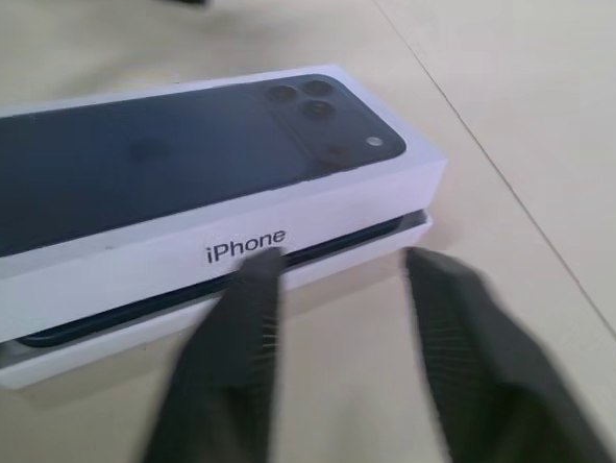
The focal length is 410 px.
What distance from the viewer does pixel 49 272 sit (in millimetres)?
105

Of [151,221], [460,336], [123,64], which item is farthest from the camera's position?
[123,64]

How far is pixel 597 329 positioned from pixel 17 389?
0.234 meters

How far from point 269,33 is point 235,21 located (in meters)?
0.024

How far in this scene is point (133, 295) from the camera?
0.126m

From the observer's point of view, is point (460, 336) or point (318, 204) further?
point (318, 204)

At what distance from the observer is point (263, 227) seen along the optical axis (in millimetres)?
133

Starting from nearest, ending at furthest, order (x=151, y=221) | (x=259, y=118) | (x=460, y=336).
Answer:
1. (x=460, y=336)
2. (x=151, y=221)
3. (x=259, y=118)

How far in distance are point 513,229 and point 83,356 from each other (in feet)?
0.651

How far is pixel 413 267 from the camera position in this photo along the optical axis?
92 millimetres

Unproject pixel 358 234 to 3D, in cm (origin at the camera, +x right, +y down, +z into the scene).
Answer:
(2.0, 0.1, 16.3)

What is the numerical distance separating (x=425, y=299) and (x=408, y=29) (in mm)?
267

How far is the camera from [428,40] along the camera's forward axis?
0.291m

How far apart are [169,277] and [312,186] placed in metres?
0.055

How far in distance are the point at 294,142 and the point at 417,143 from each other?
1.95 inches

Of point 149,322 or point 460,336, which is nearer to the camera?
point 460,336

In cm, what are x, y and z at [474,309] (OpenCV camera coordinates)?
(2.8, 1.3, 6.9)

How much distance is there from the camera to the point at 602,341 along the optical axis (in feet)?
0.597

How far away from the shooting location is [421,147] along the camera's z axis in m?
0.162

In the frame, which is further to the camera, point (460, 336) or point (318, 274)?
point (318, 274)

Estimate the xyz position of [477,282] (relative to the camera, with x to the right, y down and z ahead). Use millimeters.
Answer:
(31, 9, 75)

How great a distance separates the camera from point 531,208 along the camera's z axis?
22.0cm

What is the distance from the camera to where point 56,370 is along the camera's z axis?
134 mm
